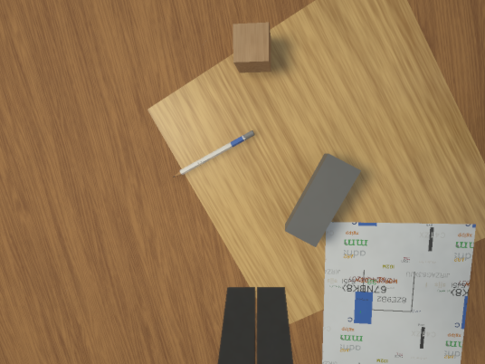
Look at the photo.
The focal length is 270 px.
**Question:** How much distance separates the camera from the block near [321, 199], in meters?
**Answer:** The depth is 0.359 m.

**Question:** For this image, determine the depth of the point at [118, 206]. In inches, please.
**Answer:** I'd say 17.8 in.

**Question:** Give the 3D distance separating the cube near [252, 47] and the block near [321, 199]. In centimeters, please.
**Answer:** Close to 21.5 cm.

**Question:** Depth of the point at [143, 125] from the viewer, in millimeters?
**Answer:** Somewhere near 432 mm.

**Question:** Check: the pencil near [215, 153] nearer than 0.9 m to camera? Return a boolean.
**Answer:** true

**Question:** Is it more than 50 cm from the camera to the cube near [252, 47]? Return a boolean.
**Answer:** false

